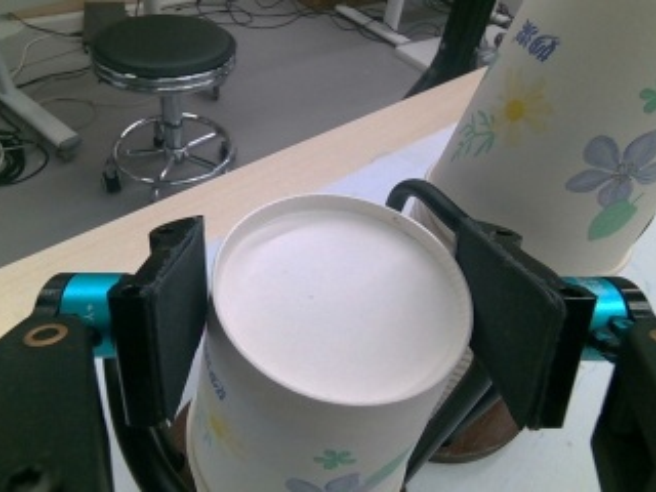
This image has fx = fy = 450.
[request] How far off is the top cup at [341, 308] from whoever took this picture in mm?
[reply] It's about 85 mm away.
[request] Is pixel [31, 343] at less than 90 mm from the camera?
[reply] Yes.
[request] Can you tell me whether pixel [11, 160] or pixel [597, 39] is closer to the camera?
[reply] It looks like pixel [597, 39] is nearer.
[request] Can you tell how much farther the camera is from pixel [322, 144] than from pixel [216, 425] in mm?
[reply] My estimate is 323 mm.
